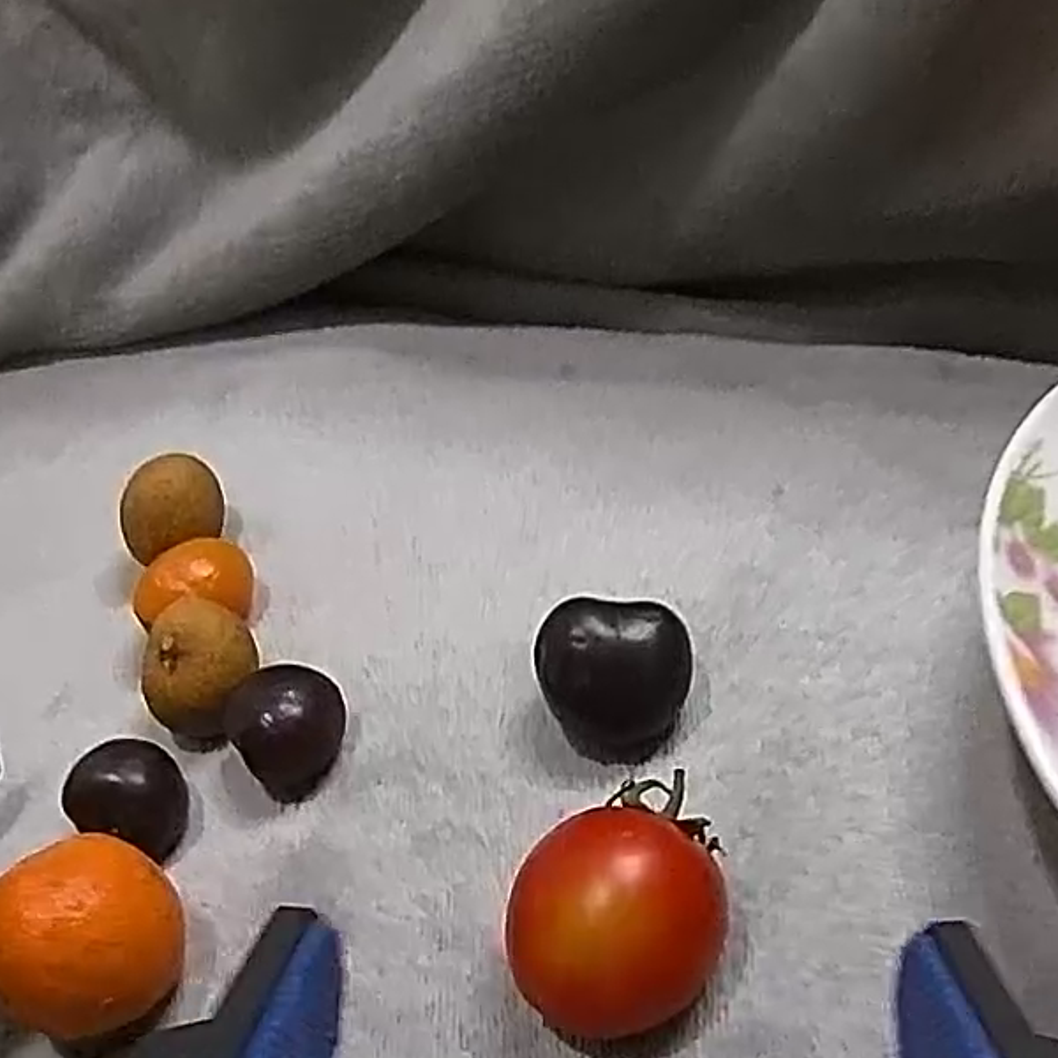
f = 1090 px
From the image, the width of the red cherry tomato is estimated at 3.3 cm.
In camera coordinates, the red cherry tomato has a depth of 14.5 cm.
